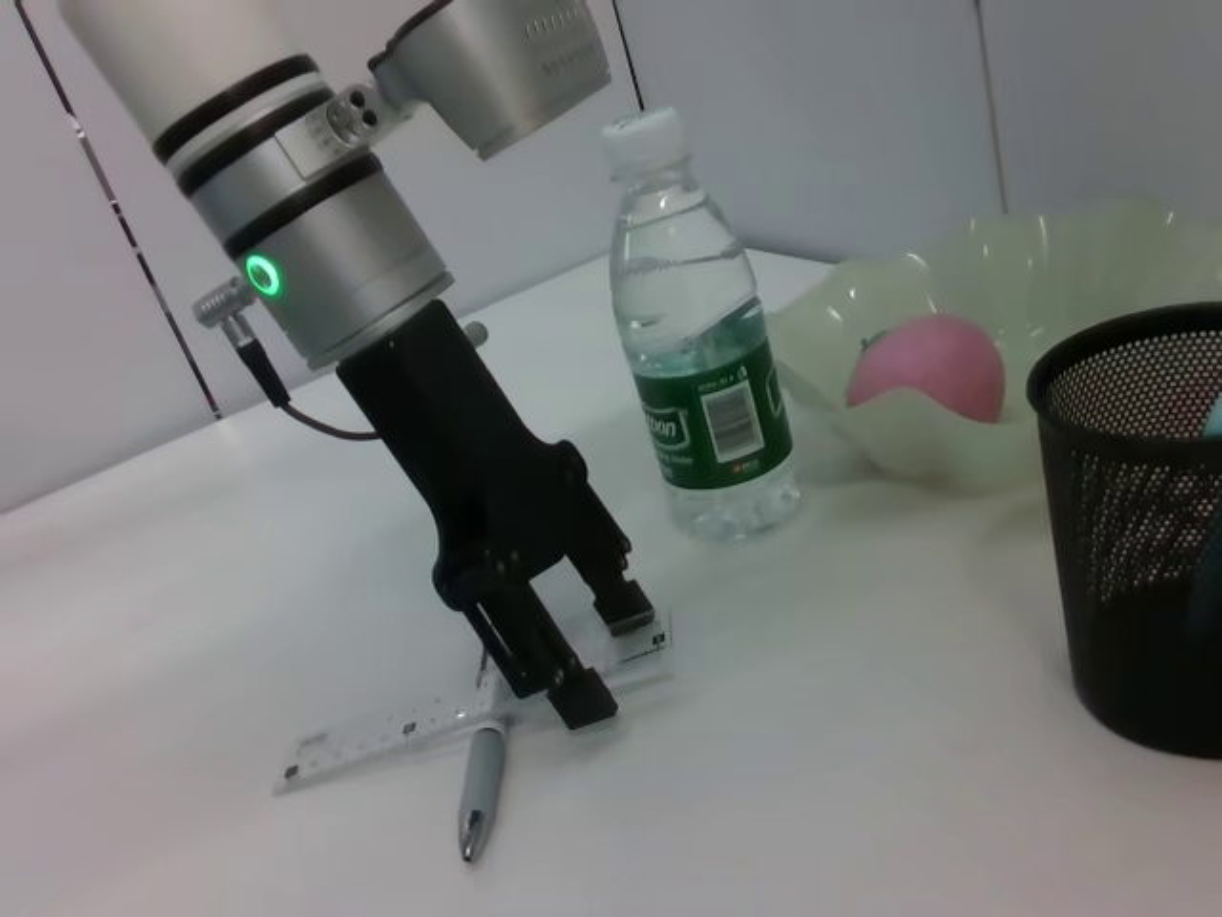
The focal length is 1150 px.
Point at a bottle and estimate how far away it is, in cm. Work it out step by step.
Position in the image: (690, 310)
Edge pixels: (640, 116), (745, 536)
Span in pixels = √((745 - 640)² + (536 - 116)²) = 433 px
True span ≈ 17.8 cm
Distance from the camera = focal length × true span / span in pixels = 1150 × 17.8 / 433 = 47.3 cm
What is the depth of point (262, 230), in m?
0.333
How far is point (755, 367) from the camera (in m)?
0.458
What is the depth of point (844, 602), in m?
0.441
